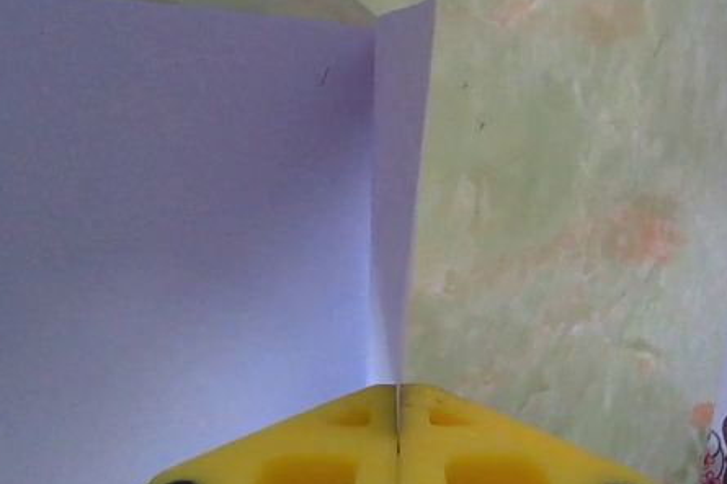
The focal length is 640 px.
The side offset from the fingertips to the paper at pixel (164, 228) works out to 4 centimetres to the left.
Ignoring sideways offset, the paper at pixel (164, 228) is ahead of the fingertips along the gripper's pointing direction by 3 centimetres.
